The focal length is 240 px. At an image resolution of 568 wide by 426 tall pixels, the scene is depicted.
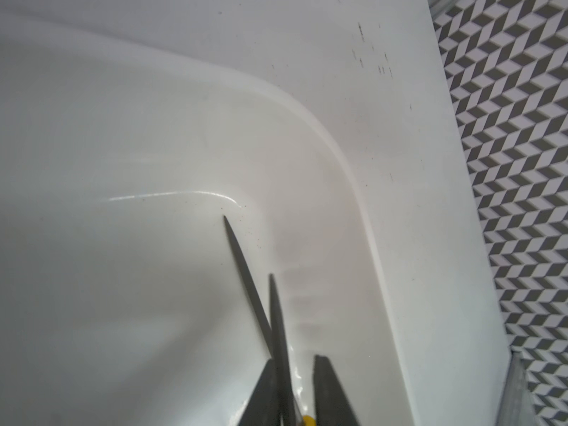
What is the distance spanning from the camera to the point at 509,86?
18.83 inches

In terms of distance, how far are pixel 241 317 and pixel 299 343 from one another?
0.04 m

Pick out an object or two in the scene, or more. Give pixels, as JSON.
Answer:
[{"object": "needle file", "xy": [278, 325]}]

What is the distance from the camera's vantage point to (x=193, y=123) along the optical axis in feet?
0.42

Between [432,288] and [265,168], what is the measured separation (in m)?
0.28

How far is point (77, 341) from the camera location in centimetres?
8.7

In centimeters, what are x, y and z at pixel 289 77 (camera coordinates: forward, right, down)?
(19.9, 0.5, -10.2)

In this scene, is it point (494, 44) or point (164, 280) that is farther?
point (494, 44)

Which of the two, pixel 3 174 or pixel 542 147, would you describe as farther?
pixel 542 147

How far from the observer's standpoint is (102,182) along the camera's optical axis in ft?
0.32

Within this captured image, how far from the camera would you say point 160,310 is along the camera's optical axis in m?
0.10

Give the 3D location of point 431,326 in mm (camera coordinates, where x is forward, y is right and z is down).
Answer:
(279, 178, 129)

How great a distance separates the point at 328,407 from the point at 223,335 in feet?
0.24

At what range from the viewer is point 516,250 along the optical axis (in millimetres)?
501

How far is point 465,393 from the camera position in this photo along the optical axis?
31.0cm

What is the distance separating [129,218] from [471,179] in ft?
2.17

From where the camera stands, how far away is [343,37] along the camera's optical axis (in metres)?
0.27

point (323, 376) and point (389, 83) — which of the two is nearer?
point (323, 376)
